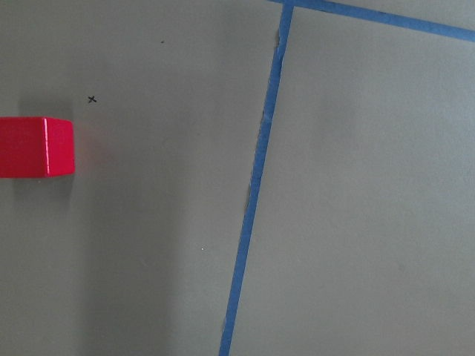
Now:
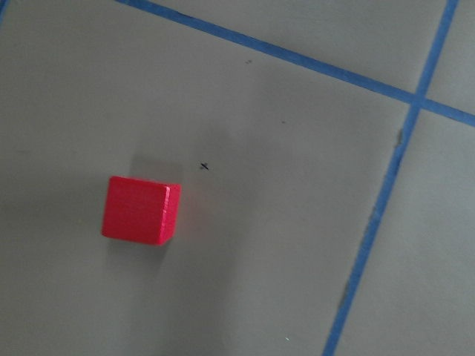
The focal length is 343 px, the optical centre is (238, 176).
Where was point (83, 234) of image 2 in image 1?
out of view
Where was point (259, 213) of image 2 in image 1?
[155, 136]
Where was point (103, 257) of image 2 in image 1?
[13, 204]
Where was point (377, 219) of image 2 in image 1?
[268, 123]
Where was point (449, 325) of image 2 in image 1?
[349, 209]
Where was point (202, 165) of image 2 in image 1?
[89, 98]
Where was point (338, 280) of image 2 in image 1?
[241, 186]
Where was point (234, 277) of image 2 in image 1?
[143, 200]
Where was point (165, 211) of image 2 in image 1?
[46, 142]
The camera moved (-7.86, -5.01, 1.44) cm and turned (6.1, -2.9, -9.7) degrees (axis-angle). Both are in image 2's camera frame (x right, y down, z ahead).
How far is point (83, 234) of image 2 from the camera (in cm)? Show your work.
In image 1: out of view, so can't triangulate
Depth by eye ≈ 32.7 cm
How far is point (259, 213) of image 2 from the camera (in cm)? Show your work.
In image 1: (155, 136)
Lens distortion: small
Without the rotation = (155, 136) rotated by (-6.1, 2.9, 9.7) degrees = (178, 161)
Shift in x = 178 - 259 = -81 px
Pixels from centre = 178 - 238 = -60 px
Depth = (focal length × move right - pixels from centre × move ahead) / shift = (343 × (-7.86) - (-60) × 1.44) / (-81) = (-2695.98 - (-86.4)) / (-81) = -2609.58 / (-81) = 32.2 cm
